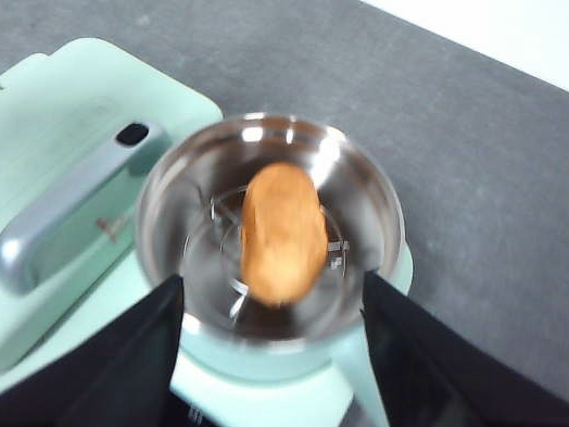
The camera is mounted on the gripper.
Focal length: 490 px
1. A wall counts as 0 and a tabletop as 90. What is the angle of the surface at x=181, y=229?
27°
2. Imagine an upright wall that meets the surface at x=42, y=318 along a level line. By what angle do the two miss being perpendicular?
81°
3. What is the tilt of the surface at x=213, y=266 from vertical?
78°
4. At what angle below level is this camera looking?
59°
